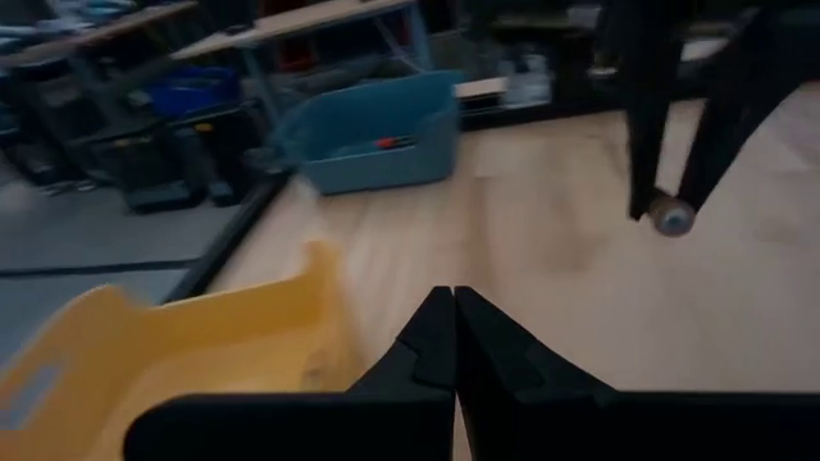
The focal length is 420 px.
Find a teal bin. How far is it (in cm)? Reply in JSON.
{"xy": [335, 129], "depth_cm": 55.1}
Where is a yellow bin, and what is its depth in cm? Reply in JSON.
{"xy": [254, 339], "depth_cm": 31.9}
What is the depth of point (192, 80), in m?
2.998
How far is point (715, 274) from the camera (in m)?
0.273
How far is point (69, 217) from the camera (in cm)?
288.5
